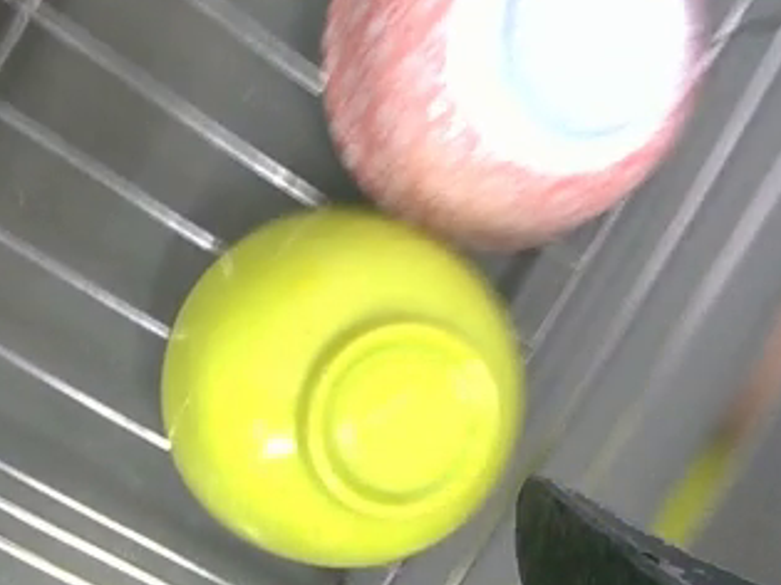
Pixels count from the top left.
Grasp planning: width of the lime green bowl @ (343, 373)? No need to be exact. Close to 10 cm.
